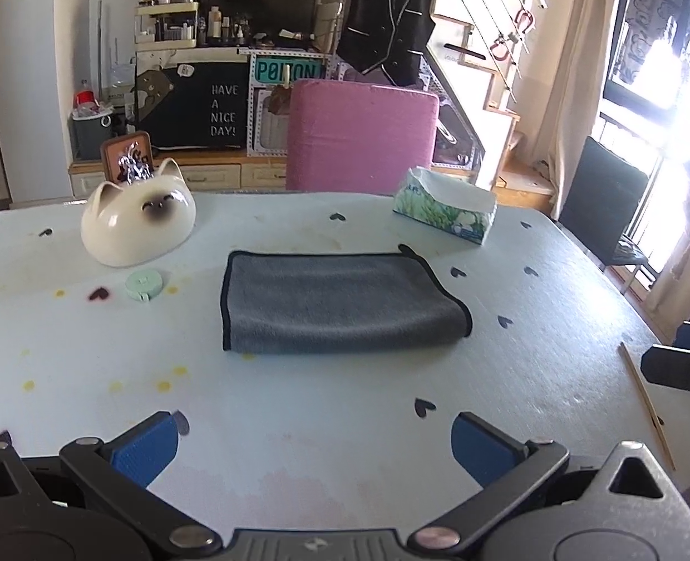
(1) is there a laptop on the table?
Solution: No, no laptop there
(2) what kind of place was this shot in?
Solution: Inside a home, by a staircase
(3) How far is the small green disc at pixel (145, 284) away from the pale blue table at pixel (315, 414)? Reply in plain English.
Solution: That's roughly 0.270 m.
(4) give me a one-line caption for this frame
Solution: A gripper faces a gray cloth with black trim on a pale table in a sunlit room.
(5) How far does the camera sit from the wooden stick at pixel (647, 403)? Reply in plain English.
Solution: 0.459 m.
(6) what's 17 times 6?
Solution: 102
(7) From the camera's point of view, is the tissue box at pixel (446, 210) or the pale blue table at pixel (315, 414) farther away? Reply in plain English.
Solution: Probably the tissue box.
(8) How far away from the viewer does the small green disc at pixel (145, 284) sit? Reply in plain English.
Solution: 0.476 m, roughly.
